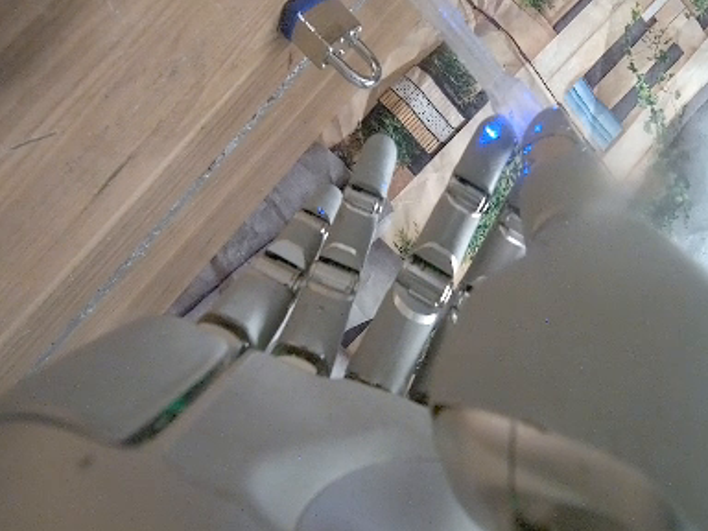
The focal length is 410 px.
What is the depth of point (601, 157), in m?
0.74
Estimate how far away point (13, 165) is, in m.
0.19
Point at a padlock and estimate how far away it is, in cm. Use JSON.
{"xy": [319, 24], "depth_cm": 29.9}
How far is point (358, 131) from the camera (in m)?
0.67
